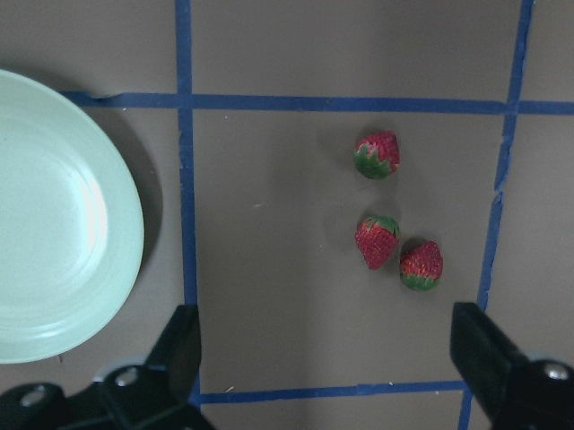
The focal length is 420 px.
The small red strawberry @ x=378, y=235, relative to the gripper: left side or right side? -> right
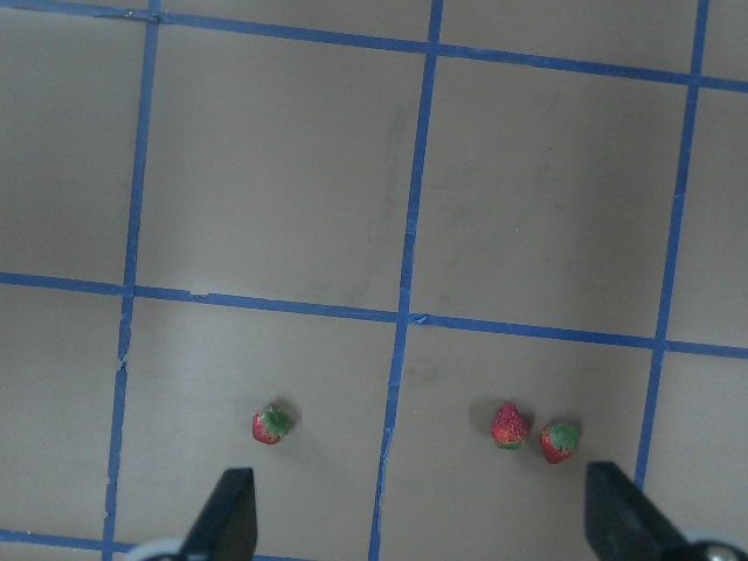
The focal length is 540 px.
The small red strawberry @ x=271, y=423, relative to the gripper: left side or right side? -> left
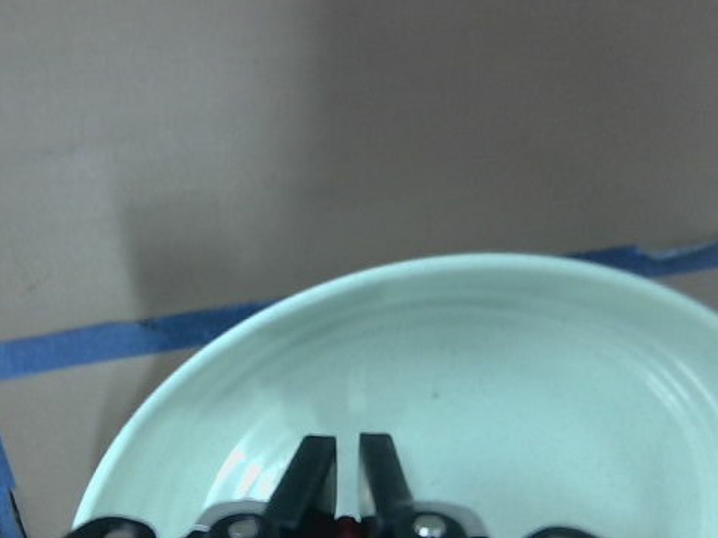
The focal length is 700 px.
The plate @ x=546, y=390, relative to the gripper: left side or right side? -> right
